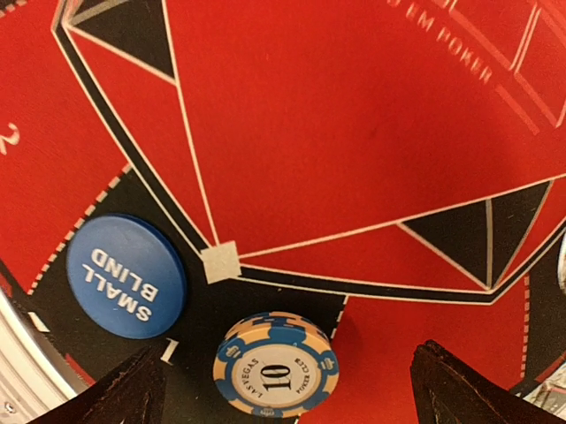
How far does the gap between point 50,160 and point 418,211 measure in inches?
5.32

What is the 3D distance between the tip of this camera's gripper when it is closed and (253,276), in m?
0.033

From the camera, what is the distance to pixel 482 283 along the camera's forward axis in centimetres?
10.3

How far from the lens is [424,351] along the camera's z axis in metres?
0.090

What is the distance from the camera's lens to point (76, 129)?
87 millimetres

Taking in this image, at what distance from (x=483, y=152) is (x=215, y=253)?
4.04 inches

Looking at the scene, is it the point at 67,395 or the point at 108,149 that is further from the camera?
the point at 67,395

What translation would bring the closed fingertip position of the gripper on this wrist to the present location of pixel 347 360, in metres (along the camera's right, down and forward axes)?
(0.023, 0.007, 0.013)

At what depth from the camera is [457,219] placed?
0.098 metres

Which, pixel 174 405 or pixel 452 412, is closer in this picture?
pixel 452 412

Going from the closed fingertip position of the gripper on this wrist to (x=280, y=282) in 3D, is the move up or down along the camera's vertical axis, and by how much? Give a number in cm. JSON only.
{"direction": "up", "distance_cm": 2.8}

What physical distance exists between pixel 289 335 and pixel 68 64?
121 mm

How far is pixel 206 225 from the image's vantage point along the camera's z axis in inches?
3.74

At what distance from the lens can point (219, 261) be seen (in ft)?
0.319

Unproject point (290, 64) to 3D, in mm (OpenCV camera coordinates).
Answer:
(2, -45, 86)

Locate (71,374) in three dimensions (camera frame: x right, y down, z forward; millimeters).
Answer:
(-107, 83, 110)

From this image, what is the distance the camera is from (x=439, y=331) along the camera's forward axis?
0.349 feet

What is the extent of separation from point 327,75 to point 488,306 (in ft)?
0.376

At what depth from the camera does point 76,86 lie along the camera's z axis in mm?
84

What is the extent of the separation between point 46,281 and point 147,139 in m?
0.078

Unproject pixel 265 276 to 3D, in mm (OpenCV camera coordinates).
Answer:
(-6, 22, 99)

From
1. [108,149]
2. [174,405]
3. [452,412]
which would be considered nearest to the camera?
[452,412]

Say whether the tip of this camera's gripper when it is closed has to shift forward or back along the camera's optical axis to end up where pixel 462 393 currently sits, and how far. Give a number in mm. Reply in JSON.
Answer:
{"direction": "back", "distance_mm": 31}

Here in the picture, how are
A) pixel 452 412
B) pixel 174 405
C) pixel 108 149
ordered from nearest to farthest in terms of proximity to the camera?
pixel 452 412
pixel 108 149
pixel 174 405

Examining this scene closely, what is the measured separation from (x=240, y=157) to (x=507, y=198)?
0.102m

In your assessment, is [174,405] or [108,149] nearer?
[108,149]

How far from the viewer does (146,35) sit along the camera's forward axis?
82mm
